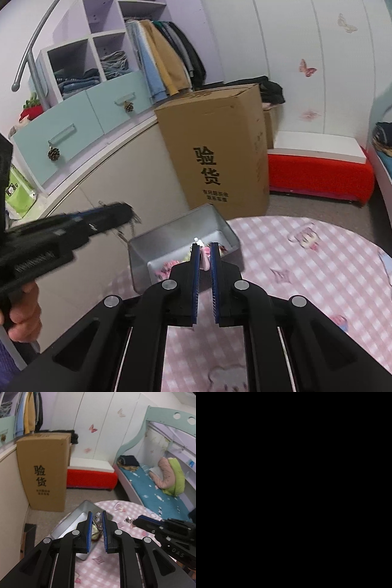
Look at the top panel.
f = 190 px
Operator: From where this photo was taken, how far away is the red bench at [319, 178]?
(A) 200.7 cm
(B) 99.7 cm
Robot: B
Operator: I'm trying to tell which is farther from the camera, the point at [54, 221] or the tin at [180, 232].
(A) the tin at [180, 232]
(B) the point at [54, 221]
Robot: A
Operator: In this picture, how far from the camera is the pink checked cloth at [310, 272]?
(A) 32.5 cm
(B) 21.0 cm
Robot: B
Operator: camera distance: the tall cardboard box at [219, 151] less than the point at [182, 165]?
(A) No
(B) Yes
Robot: B
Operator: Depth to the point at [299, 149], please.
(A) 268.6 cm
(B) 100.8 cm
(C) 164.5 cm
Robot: B
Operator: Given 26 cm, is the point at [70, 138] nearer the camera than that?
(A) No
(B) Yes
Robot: A
